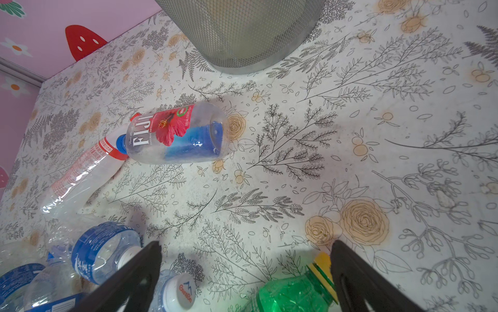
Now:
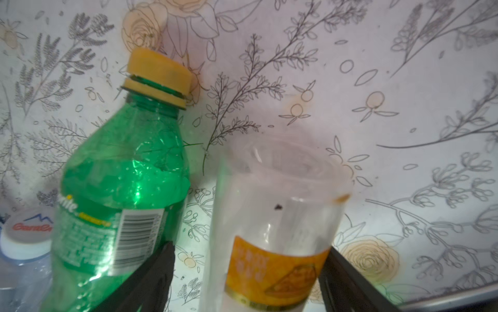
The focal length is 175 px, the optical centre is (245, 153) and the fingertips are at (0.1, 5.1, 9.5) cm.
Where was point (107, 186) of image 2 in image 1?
out of view
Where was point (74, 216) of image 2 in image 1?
out of view
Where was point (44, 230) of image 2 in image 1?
[188, 298]
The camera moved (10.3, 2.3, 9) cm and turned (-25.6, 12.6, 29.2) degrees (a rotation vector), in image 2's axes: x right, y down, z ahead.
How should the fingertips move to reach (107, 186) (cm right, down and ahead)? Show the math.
Same point in image 1: out of view, so can't triangulate
Depth by eye ≈ 7.8 cm
Right of the camera = (x - centre x) × depth / focal length = (107 - 245) × 7.8 / 175 = -6.2 cm
Down from the camera = (y - centre y) × depth / focal length = (186 - 153) × 7.8 / 175 = 1.5 cm
From the fingertips = (right, down, depth) - fingertips = (-6.2, 1.5, 7.8) - (0.1, 5.1, 9.5) = (-6.3, -3.6, -1.7) cm
If I closed now, would that point be between the fingertips? no
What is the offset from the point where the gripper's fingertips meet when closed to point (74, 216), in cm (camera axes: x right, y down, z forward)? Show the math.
Same point in image 1: out of view, so can't triangulate
Depth by eye ≈ 7.5 cm
Right of the camera = (x - centre x) × depth / focal length = (74 - 245) × 7.5 / 175 = -7.3 cm
Down from the camera = (y - centre y) × depth / focal length = (216 - 153) × 7.5 / 175 = 2.7 cm
From the fingertips = (right, down, depth) - fingertips = (-7.3, 2.7, 7.5) - (0.1, 5.1, 9.5) = (-7.4, -2.4, -2.0) cm
If I closed now, would that point be between the fingertips? no
